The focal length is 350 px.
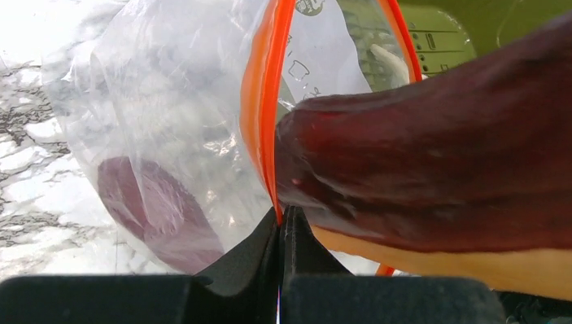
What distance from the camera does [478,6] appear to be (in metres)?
0.484

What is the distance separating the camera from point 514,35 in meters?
0.460

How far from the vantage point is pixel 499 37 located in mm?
477

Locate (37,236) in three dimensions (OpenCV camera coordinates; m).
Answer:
(-0.193, 0.058, 0.279)

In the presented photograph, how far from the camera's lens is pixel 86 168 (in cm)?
30.4

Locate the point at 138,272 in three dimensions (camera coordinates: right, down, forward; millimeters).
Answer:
(-124, 93, 299)

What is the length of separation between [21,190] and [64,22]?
0.510 feet

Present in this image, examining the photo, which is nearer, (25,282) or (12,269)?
(25,282)

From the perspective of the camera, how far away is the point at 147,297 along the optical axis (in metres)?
0.034

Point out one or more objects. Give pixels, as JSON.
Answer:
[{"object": "crinkly zip-top bag", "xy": [164, 92]}]

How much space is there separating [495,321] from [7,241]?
1.098 ft

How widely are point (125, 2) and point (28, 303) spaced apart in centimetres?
38.7

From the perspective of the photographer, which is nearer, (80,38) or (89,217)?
(89,217)

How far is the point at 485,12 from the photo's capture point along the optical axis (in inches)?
19.00

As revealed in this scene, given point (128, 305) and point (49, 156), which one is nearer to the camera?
point (128, 305)

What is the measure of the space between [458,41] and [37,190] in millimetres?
542

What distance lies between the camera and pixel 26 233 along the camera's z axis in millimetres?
277

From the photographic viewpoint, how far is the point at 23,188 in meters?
0.283
